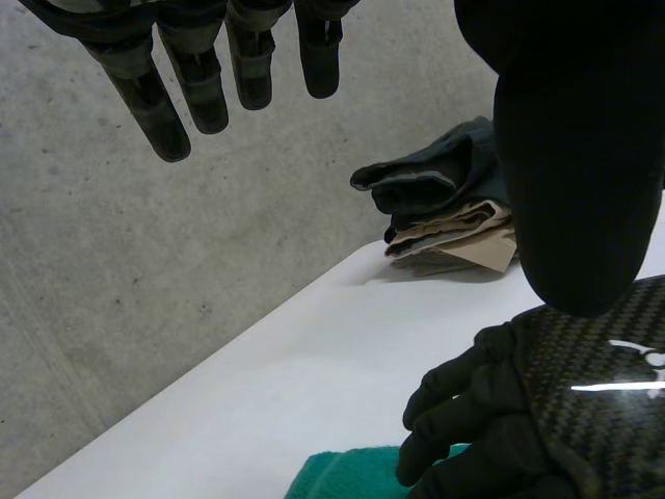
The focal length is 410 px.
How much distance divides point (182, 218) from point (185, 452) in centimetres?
37.9

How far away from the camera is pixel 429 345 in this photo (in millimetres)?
434

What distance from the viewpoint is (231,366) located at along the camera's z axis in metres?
0.601

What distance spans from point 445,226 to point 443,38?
1075 millimetres

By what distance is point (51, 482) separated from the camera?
486mm

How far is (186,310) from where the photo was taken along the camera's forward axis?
0.668 meters

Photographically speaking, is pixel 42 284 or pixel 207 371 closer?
pixel 42 284

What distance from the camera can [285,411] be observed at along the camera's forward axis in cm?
42.3

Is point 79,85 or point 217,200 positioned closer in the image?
point 79,85

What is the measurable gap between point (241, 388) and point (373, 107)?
2.666 feet

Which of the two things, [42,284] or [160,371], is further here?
[160,371]

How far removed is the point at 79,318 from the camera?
56.0 centimetres

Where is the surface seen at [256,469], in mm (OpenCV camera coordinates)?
(-68, 189, 354)

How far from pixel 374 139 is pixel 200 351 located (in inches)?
26.77

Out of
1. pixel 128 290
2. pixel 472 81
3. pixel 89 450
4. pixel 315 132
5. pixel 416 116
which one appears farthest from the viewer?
pixel 472 81

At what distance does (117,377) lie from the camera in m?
0.587

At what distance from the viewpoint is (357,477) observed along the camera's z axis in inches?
10.05

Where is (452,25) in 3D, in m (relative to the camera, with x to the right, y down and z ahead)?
(0.419, -0.802, 1.426)

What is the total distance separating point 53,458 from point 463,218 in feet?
2.037

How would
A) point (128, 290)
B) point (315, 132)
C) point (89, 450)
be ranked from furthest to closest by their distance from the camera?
point (315, 132)
point (128, 290)
point (89, 450)

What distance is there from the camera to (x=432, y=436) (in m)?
0.189

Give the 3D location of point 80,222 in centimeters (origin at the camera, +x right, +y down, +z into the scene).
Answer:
(-35.8, -4.3, 57.3)

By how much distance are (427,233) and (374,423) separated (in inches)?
11.98
